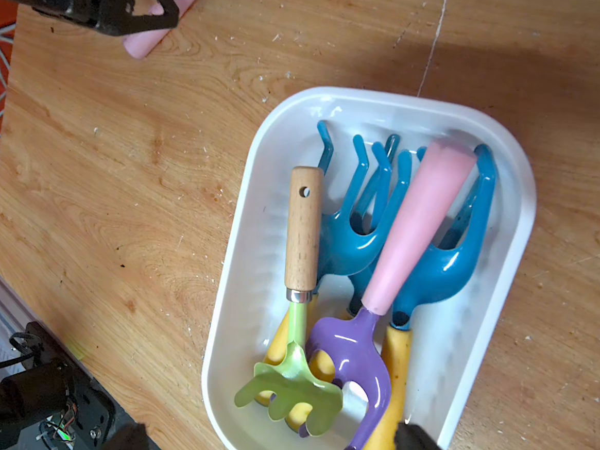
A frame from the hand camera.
**Question:** Would tapping the pink handle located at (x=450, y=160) from the left move it closer to the middle of the image?
**Answer:** no

**Question:** If a tag for the gripper must sit beside it facing away from the pink handle, should it go on the gripper's right or left side?
**Answer:** left

